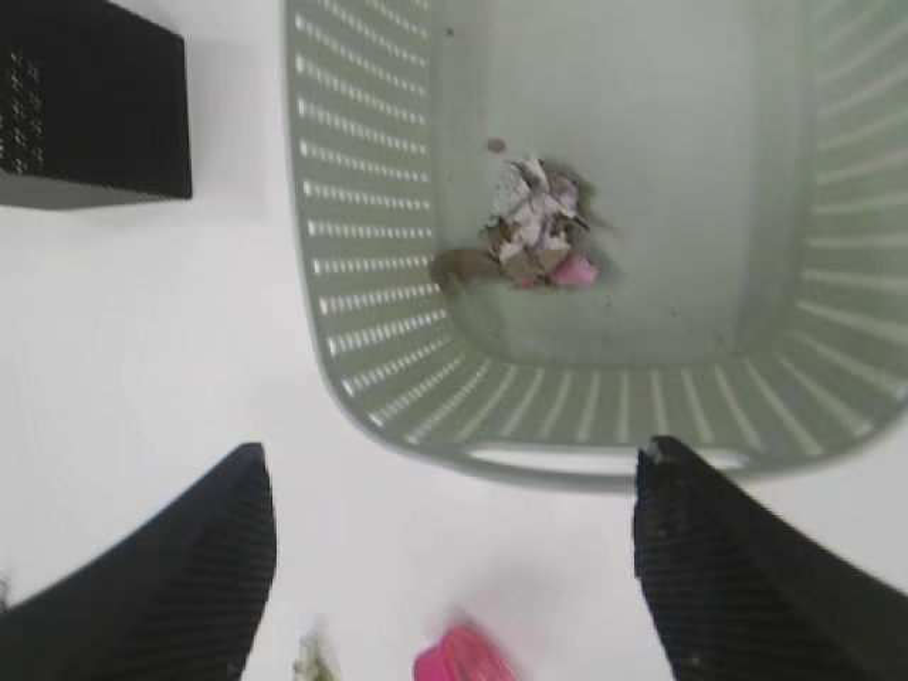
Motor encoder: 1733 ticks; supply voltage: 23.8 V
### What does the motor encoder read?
The motor encoder reads 1733 ticks.

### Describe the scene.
A greyish-green plastic basket with slotted sides sits on a white surface, with a small crumpled clump of white, brown and pink material inside it. A black box-shaped object is at the upper left, and a blurry bright pink object is near the bottom. Two dark gripper fingers reach in from the lower corners.

### Teleop check: in the wrist view, should I jog up or down to line up with the point at (470, 659), and how far?
14.9cm down

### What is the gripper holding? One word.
Nothing

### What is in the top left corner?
A black box-shaped object

### From the camera, how far is the point at (470, 659)?
~25.8cm

### Compute the displacement from the fingertips to the point at (85, 101) in the end-effector frame.
12.2cm to the left; 4.0cm up; 15.3cm forward

